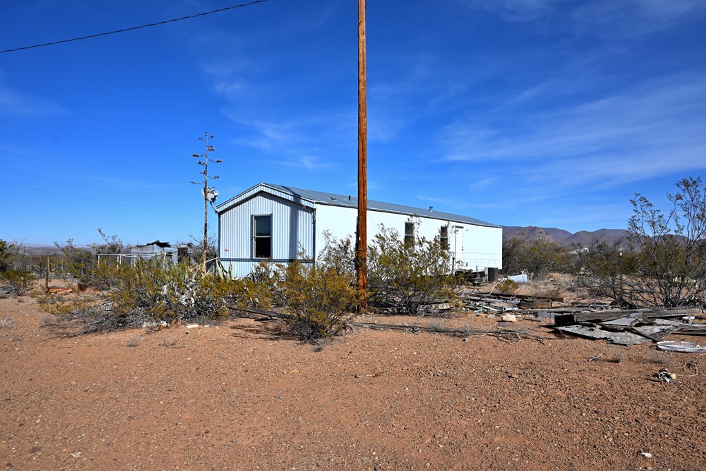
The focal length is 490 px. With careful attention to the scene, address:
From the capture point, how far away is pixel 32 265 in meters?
21.0

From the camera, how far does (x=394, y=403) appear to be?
4.61 meters

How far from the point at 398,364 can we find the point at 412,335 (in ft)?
5.62

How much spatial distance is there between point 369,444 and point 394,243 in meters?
8.01

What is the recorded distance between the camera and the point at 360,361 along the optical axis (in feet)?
19.8

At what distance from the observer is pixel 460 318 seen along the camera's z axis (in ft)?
31.0

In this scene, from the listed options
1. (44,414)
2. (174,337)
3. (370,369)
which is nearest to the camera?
(44,414)

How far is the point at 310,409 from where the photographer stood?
177 inches

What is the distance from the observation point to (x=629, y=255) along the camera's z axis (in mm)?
10305

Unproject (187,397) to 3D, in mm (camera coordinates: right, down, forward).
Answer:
(-1625, 1595, 4832)

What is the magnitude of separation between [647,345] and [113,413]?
21.2ft

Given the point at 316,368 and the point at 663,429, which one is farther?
the point at 316,368

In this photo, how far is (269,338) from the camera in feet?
24.2

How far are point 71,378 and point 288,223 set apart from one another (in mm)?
8146

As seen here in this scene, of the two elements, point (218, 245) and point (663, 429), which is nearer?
point (663, 429)

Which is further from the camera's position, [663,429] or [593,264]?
[593,264]

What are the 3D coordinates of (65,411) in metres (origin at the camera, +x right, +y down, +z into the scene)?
(-2.62, 1.60, 4.48)

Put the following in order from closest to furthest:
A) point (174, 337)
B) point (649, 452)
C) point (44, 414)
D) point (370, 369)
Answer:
point (649, 452) → point (44, 414) → point (370, 369) → point (174, 337)

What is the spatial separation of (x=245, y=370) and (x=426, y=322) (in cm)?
401

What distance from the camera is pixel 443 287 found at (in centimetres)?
947

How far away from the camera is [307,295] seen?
702cm

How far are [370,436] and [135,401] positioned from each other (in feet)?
7.85

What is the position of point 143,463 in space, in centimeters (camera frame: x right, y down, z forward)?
(-146, 158, 341)
